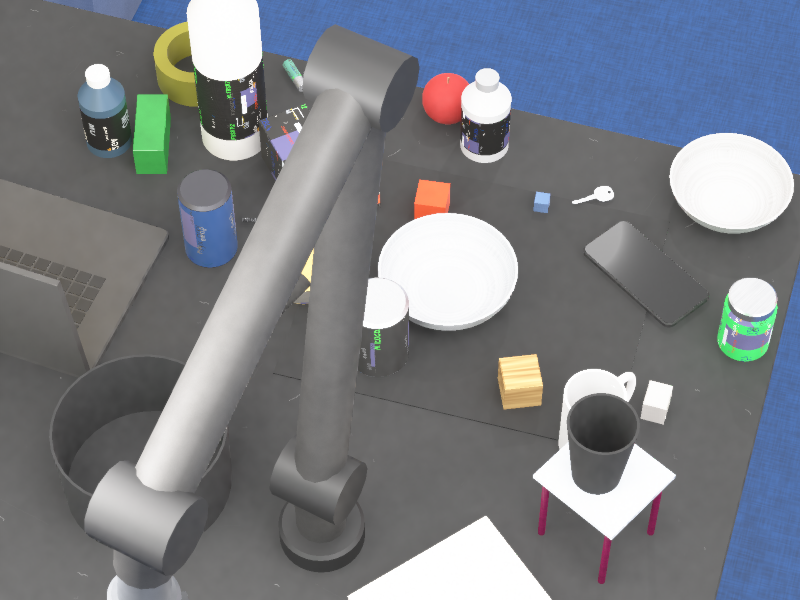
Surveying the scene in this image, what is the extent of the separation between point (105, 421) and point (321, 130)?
0.729 m

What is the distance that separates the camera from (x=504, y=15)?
3.977m

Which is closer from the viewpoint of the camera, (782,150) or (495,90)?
(495,90)

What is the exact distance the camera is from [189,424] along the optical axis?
1.824 meters

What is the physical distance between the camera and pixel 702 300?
257.9 cm

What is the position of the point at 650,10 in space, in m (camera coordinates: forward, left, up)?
(3.983, -0.477, 0.551)

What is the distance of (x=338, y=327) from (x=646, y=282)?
24.52 inches

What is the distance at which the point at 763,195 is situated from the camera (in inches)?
105.38

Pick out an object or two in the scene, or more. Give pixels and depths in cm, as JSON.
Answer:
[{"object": "block", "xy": [542, 202], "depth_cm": 265.6}, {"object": "can", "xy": [207, 218], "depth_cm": 253.7}]

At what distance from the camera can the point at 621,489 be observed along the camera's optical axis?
7.498 ft

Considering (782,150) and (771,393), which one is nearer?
(771,393)

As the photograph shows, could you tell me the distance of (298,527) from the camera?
2.358m

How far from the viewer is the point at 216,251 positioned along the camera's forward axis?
8.509 ft

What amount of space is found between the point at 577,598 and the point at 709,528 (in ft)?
0.590

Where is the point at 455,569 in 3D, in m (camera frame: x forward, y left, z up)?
(2.334, -0.062, -0.300)

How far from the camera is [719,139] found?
2.688m

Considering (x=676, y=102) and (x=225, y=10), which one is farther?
(x=676, y=102)

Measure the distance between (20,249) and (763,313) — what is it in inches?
36.29
